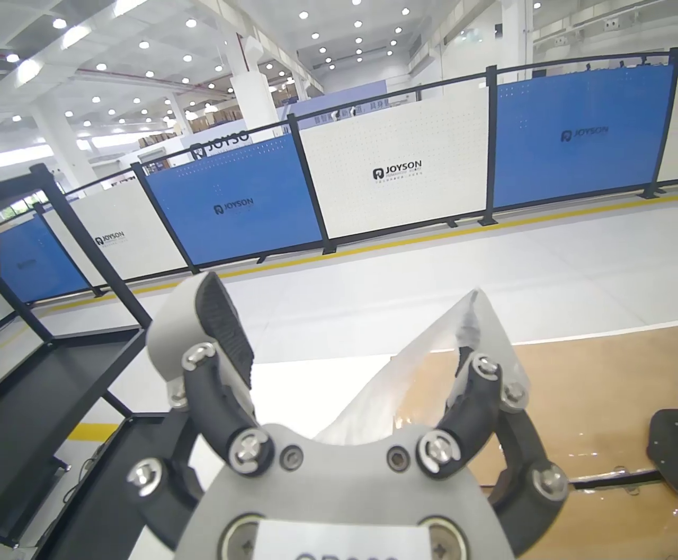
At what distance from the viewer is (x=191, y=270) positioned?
104.47 inches

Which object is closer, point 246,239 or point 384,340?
point 384,340

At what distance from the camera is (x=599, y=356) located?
206 millimetres

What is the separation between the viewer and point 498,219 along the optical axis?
2288mm

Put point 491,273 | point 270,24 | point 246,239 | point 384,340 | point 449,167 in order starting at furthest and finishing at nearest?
point 270,24 > point 246,239 > point 449,167 > point 491,273 > point 384,340

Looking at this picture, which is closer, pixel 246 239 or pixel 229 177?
pixel 229 177

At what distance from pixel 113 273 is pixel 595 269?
2.238m

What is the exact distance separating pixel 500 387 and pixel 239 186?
2.488 meters

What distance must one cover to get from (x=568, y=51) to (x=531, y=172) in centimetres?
316.8

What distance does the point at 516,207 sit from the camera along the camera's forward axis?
2219 mm

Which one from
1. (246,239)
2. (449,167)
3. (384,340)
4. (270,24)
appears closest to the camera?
(384,340)

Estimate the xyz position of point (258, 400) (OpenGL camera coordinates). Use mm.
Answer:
(-160, -219, -454)

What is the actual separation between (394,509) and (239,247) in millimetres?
2725

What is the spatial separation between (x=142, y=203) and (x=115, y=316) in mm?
1077

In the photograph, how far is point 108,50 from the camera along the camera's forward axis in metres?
3.126

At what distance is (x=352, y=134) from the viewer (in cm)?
195.5

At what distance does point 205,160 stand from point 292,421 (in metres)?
2.359

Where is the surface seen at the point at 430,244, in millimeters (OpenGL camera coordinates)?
(738, 311, -2192)

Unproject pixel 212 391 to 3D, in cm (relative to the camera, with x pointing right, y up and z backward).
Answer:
(-3.9, -3.2, -7.2)

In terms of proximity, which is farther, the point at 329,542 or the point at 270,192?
the point at 270,192

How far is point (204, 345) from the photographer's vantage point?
81 mm

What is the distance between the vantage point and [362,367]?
0.466 meters

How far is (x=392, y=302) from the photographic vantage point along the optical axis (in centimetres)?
165.2
